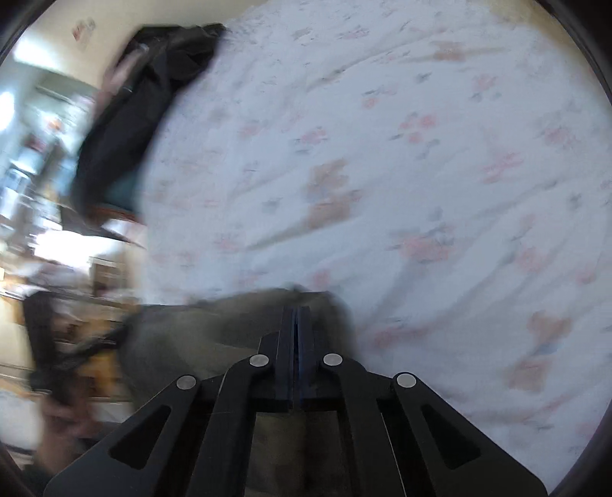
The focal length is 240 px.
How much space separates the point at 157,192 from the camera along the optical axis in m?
0.438

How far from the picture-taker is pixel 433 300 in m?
0.150

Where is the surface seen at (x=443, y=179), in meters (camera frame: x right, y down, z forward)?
(0.121, -0.064, 0.166)

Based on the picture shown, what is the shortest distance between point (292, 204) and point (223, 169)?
158 mm

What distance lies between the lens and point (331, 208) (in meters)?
0.224

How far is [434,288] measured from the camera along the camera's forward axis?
15.3 cm

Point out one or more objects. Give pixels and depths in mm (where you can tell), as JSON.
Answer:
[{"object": "pants", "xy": [214, 329]}, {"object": "dark garment", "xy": [145, 99], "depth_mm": 481}]

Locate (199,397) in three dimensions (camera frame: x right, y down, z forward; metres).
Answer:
(-0.033, 0.047, 0.062)

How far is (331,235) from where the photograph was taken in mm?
219

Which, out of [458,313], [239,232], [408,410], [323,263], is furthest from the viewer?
[239,232]

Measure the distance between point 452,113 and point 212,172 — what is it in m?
0.348

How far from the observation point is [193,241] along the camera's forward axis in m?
0.352

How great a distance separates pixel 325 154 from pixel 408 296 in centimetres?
17.0

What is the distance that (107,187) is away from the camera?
1.283 ft

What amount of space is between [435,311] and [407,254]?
5.1 cm

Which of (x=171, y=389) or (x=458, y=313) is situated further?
(x=458, y=313)

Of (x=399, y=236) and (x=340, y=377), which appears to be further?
(x=399, y=236)

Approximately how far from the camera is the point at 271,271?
24.9 centimetres
